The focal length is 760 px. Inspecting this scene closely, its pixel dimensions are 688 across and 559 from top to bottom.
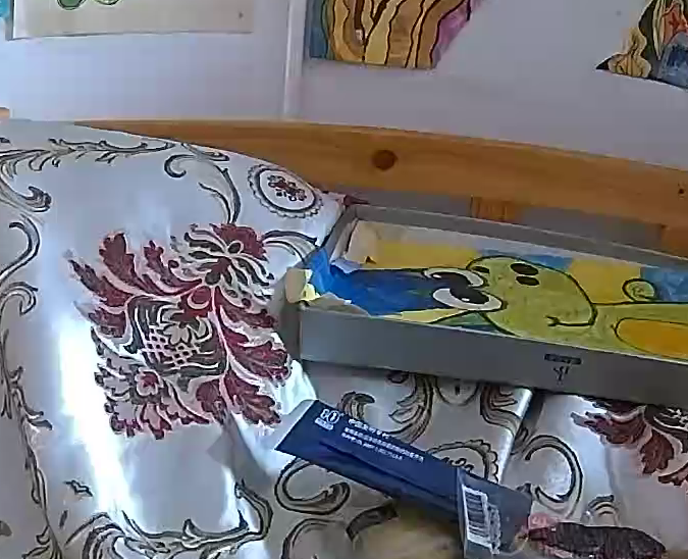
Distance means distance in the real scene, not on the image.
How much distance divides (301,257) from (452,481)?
0.233m

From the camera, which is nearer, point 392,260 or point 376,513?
point 376,513

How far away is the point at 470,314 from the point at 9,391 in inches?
13.31

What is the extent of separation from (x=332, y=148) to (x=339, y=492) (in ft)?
1.207

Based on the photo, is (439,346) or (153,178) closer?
(439,346)

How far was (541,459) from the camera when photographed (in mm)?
409

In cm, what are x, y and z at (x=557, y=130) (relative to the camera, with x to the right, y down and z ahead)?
(21.1, -15.6, 73.1)

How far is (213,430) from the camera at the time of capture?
1.329 ft

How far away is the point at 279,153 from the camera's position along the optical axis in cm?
68.2

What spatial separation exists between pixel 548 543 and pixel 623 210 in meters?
0.430

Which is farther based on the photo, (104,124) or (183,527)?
(104,124)

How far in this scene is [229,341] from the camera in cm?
46.3

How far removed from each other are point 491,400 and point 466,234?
25.1 centimetres

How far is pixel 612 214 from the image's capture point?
67.9 cm

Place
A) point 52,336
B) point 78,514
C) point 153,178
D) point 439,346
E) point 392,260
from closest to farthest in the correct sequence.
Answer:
point 78,514
point 52,336
point 439,346
point 153,178
point 392,260

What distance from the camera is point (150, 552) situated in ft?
1.082

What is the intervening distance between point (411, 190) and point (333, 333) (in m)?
0.253

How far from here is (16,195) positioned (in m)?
0.463

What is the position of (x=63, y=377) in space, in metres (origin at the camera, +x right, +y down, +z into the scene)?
(-0.142, 0.046, 0.363)

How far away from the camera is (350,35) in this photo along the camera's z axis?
720 mm

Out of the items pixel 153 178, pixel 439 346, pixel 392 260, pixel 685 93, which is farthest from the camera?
pixel 685 93

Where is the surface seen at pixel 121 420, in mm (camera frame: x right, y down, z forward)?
(-120, 74, 390)

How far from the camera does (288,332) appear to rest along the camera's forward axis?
0.495 metres
